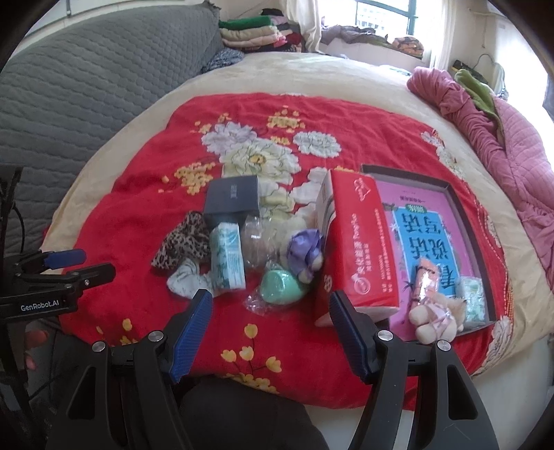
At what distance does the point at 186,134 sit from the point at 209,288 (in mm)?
428

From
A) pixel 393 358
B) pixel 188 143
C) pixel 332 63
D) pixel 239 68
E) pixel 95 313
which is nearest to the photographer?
pixel 393 358

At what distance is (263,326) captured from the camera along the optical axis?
0.234 meters

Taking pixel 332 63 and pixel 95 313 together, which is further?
pixel 332 63

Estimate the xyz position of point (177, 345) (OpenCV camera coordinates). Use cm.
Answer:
(-3.9, 4.4, 7.3)

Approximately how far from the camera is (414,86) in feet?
2.397

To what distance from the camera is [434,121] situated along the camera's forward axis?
592mm

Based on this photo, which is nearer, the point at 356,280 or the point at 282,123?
the point at 356,280

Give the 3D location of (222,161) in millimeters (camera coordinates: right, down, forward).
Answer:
(-104, -157, 418)

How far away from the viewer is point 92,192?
1.258 ft

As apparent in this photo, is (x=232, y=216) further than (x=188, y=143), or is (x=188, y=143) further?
(x=188, y=143)

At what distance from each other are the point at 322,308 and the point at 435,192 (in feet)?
1.203

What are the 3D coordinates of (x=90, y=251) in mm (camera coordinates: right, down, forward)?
(-337, 26, 287)

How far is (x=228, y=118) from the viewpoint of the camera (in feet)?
1.700

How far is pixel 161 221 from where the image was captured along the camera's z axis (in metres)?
0.326

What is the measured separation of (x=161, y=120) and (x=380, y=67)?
1630 mm

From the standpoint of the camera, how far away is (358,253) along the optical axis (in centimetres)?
19.6

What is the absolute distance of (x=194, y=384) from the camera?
0.720 ft

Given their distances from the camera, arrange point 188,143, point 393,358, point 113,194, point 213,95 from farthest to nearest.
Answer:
point 213,95 > point 188,143 > point 113,194 > point 393,358

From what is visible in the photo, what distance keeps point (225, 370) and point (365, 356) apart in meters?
0.195

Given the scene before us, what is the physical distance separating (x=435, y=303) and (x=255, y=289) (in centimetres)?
22.0

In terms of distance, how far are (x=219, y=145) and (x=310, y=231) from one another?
34.6 cm

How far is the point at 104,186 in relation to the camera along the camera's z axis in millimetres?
392
